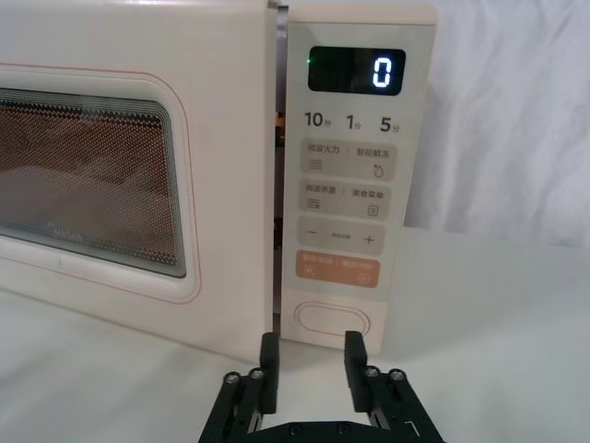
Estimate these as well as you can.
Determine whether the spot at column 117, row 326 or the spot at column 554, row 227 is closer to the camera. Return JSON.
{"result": "spot at column 117, row 326"}
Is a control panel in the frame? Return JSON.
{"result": true}
